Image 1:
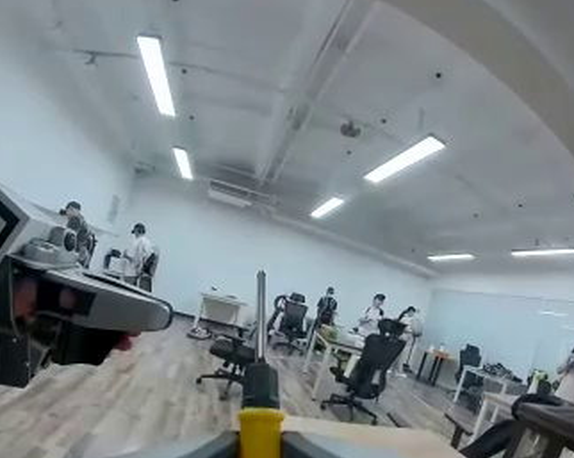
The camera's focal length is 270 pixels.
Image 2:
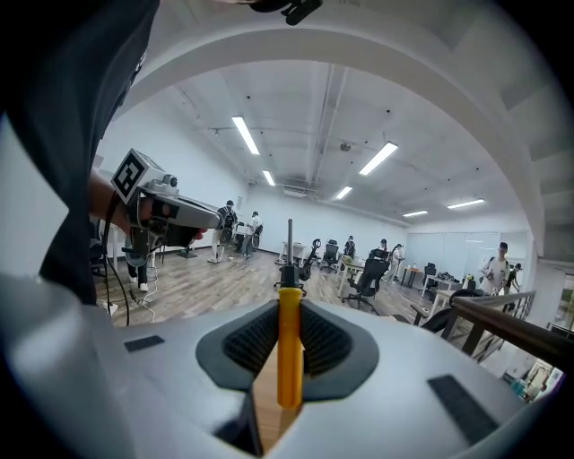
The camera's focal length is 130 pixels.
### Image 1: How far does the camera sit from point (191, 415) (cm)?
Roughly 171 cm.

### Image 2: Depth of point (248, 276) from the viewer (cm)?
284 cm or so.

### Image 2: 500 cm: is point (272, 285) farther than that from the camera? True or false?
False

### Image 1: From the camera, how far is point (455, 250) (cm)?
Around 621 cm.

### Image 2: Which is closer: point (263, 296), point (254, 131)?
Point (263, 296) is nearer the lens.

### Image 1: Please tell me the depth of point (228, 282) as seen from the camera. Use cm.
Around 546 cm.

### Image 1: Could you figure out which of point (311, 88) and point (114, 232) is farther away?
It's point (114, 232).

